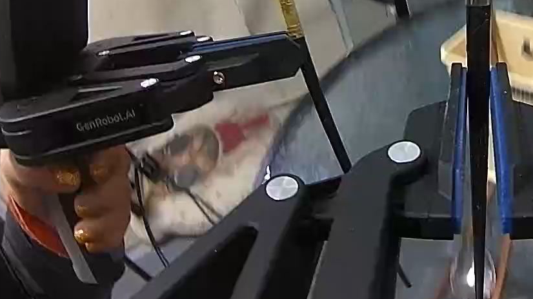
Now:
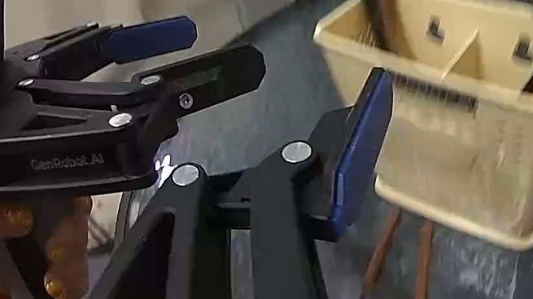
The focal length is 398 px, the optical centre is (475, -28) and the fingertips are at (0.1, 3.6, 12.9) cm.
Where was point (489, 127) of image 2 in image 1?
out of view
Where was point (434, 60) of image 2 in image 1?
[526, 71]
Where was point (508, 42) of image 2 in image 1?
out of view
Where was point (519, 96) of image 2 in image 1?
out of view
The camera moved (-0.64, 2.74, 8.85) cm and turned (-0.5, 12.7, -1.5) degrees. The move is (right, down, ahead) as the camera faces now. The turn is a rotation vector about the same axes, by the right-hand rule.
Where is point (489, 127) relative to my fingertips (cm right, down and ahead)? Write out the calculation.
Match in image 1: out of view, so can't triangulate
Estimated depth ≈ 17.4 cm
Right of the camera ≈ 0.7 cm
Down from the camera ≈ 7.2 cm
From the fingertips = (right, down, depth) − fingertips = (0.7, 7.2, 17.4) − (0.1, 3.6, 12.9) = (0.6, 3.6, 4.5) cm
Is that point where the fingertips would close? no
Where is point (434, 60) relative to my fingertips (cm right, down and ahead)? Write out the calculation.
Match in image 1: (526, 71)
Lens distortion: small
Corrected for the turn = (526, 71) rotated by (0.5, -12.7, 1.5) degrees = (435, 67)
Disparity in y = 67 − 60 = 7 px, too small to triangulate
Estimated depth ≈ 26.2 cm
Right of the camera ≈ -2.7 cm
Down from the camera ≈ 6.0 cm
From the fingertips = (right, down, depth) − fingertips = (-2.7, 6.0, 26.2) − (0.1, 3.6, 12.9) = (-2.8, 2.4, 13.3) cm
Is that point where the fingertips would close? no
